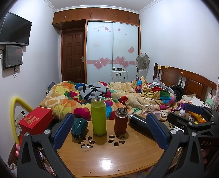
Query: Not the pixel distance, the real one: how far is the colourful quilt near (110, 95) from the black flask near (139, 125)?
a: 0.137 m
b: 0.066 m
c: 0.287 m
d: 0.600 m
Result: d
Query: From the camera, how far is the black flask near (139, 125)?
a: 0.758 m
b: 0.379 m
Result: b
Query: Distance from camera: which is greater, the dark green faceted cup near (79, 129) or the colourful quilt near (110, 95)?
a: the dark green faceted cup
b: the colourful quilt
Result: b
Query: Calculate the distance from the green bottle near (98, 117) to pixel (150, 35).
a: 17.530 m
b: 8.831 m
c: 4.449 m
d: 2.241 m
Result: d
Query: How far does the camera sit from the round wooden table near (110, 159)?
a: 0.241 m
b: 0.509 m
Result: a
